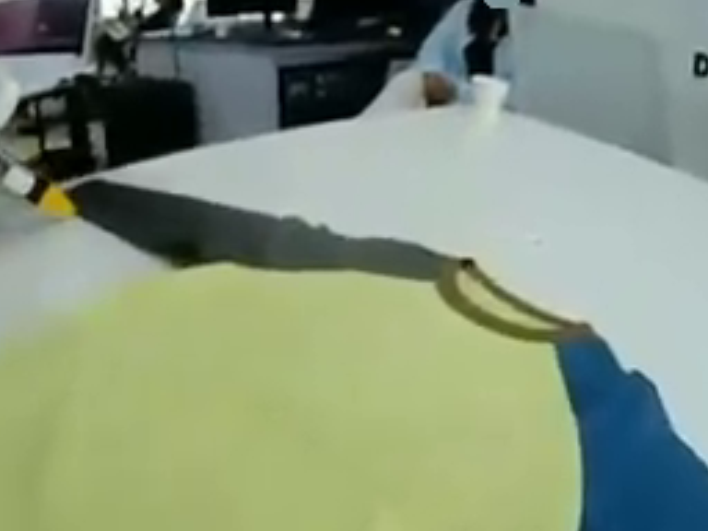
Looking through the camera, the spot at (441,319) is about 426 mm away.
The spot at (667,518) appears at a camera distance of 268 mm.
The distance from the camera to the spot at (269,42) is 2254 mm.
In the comparison between the spot at (380,78) and the spot at (438,394), the closer to the camera is the spot at (438,394).
Going straight from the spot at (308,131) to the spot at (438,394) covers 641 mm.
The distance between the lens and the spot at (308,131) is 909 mm.
